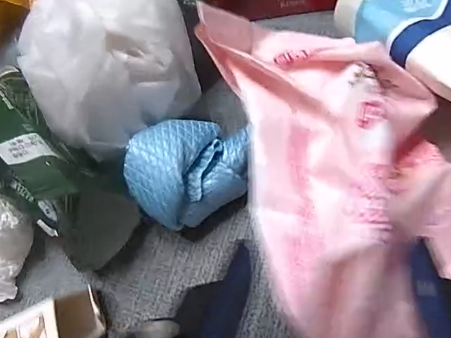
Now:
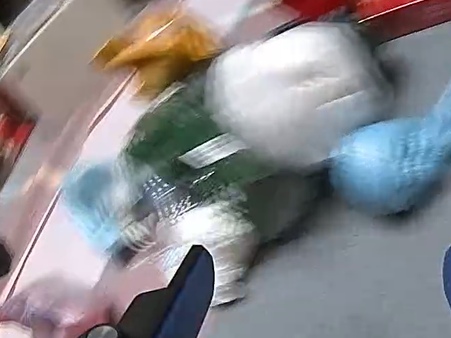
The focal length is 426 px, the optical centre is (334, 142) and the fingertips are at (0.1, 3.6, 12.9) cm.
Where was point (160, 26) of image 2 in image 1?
out of view
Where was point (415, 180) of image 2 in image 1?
[207, 195]
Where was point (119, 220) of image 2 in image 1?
out of view
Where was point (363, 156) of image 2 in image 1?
[151, 156]
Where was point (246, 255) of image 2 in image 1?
[19, 251]
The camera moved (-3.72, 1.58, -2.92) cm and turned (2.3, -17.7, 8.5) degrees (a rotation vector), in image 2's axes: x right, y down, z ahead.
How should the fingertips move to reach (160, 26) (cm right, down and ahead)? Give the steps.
Match in image 1: out of view, so can't triangulate
Depth ≈ 30.0 cm
Right of the camera ≈ -13.4 cm
Down from the camera ≈ -8.9 cm
From the fingertips = (right, down, depth) - fingertips = (-13.4, -8.9, 30.0) - (0.1, 3.6, 12.9) = (-13.5, -12.5, 17.1) cm
Between the fingers? no
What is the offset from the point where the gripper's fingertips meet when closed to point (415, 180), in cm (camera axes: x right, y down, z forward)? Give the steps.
Match in image 1: (207, 195)
Lens distortion: too large to triangulate
Depth ≈ 17.5 cm
Right of the camera = (x - centre x) · depth / focal length = (415 - 334) · 17.5 / 426 = 3.3 cm
Down from the camera = (y - centre y) · depth / focal length = (180 - 142) · 17.5 / 426 = 1.6 cm
From the fingertips = (right, down, depth) - fingertips = (3.3, 1.6, 17.5) - (0.1, 3.6, 12.9) = (3.2, -2.0, 4.6) cm
Between the fingers? no
